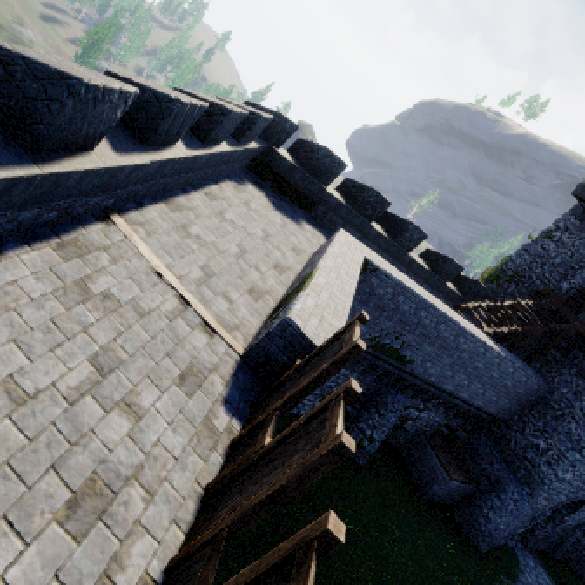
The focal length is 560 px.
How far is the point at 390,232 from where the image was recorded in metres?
23.0

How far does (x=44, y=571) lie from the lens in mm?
3903

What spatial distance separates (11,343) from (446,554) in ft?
74.7

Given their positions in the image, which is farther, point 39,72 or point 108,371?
point 108,371

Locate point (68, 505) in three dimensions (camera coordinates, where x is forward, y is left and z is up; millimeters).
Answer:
(4421, 1811, -1698)

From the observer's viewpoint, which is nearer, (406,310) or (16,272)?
(16,272)

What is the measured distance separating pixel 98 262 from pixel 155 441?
8.53ft

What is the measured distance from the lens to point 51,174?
5.45 m

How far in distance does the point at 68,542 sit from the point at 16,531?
1.40ft

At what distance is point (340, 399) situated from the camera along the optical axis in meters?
4.99

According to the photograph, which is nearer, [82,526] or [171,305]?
[82,526]

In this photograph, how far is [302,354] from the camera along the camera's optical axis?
26.5ft

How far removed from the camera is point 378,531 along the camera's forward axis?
2096 cm

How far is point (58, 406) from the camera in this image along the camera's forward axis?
4.94 metres

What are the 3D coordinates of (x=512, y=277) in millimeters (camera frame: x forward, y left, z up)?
(30761, -11154, 913)

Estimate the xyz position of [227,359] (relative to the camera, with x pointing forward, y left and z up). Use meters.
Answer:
(8.05, 0.98, -0.94)

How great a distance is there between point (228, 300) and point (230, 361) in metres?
1.65

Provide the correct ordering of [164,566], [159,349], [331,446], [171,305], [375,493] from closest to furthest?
[331,446] < [164,566] < [159,349] < [171,305] < [375,493]

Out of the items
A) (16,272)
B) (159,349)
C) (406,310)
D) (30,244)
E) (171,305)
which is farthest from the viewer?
(406,310)

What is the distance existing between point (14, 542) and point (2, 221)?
3.16 meters

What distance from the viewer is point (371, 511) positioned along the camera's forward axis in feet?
70.9

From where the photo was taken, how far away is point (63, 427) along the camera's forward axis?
4.84 metres

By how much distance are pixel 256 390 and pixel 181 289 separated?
1833 millimetres
